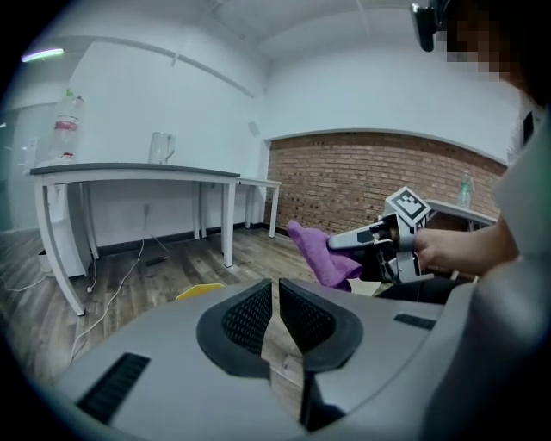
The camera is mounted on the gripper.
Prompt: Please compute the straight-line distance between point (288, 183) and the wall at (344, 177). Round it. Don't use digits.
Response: seventy-five centimetres

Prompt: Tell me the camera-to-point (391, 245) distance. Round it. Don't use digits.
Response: seventeen centimetres

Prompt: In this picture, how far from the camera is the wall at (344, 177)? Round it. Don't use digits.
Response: one hundred thirty-six centimetres

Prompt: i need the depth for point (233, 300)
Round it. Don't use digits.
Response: seven centimetres

